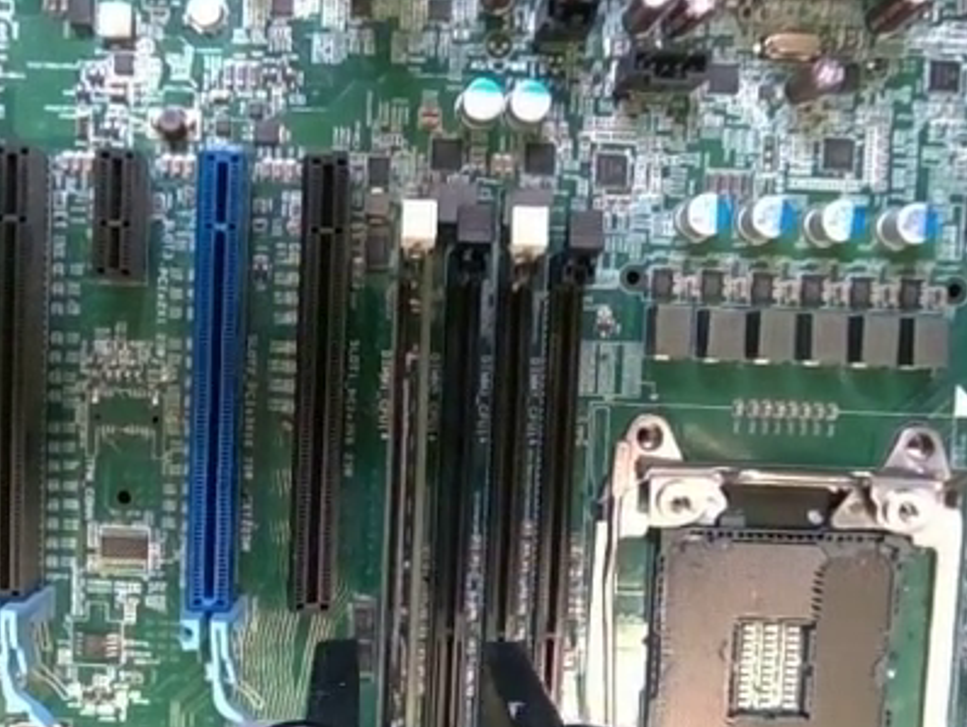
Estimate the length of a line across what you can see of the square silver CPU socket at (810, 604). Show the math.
Real size ~ 7.7 cm
Endpoints: (597, 582), (959, 620)
Size in pixels = sqrt((959 - 597)**2 + (620 - 582)**2) = 364 px
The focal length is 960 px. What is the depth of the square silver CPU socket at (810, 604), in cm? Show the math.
Depth = focal length * real size / size in pixels = 960 * 7.7 / 364 = 20.3 cm
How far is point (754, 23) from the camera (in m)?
0.19
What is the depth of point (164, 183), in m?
0.20
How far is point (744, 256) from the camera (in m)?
0.19
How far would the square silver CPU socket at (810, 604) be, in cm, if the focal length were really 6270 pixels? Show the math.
Depth = focal length * real size / size in pixels = 6270 * 7.7 / 364 = 132.6 cm
